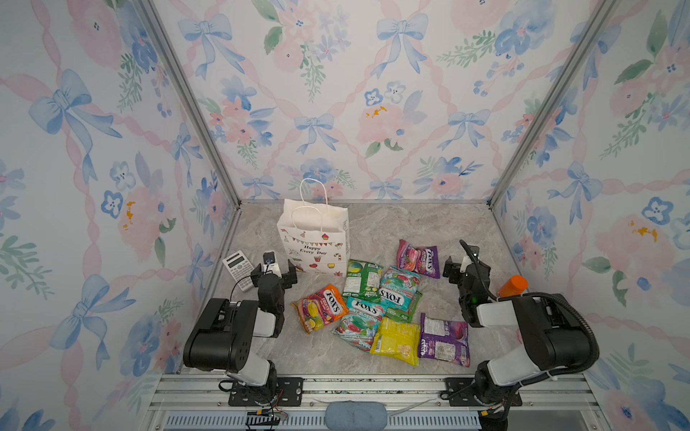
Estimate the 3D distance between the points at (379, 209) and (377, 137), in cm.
32.1
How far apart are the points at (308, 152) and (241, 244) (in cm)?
45.9
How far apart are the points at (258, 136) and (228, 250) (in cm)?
46.8
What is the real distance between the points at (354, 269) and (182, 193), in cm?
62.8
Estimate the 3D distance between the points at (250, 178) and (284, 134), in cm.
27.9
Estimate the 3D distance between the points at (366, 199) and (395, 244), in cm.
29.5
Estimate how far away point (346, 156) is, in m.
1.086
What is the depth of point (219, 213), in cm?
113.7
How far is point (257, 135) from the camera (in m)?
1.016
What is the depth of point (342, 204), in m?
1.226
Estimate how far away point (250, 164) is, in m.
1.117
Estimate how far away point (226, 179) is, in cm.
113.5
